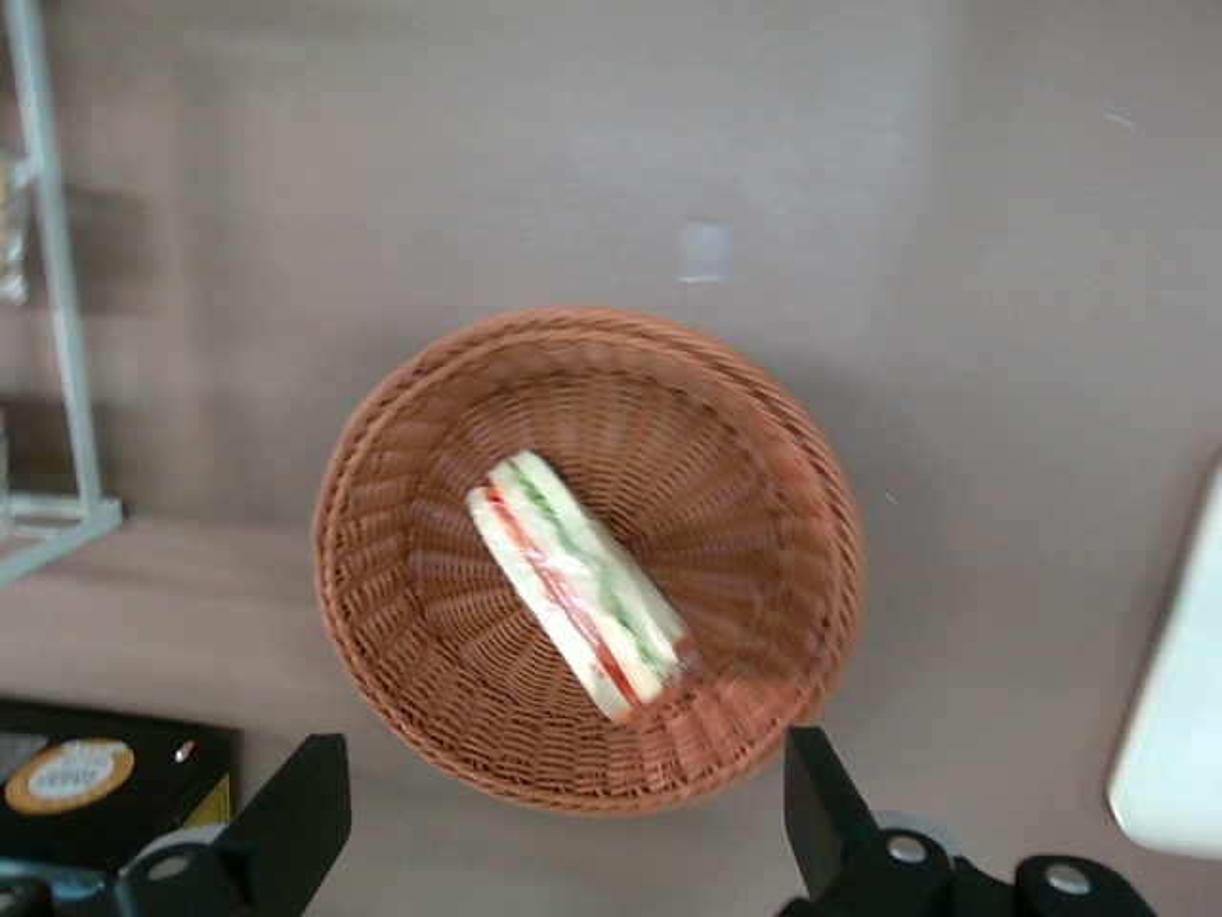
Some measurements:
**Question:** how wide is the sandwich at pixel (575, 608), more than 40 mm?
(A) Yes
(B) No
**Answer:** A

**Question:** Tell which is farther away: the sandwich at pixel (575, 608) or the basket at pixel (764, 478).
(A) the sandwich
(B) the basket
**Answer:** B

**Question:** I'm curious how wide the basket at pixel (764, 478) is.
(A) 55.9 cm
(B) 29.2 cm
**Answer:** B

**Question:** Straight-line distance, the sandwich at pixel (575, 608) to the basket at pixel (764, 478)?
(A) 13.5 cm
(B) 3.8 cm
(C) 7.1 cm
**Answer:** A

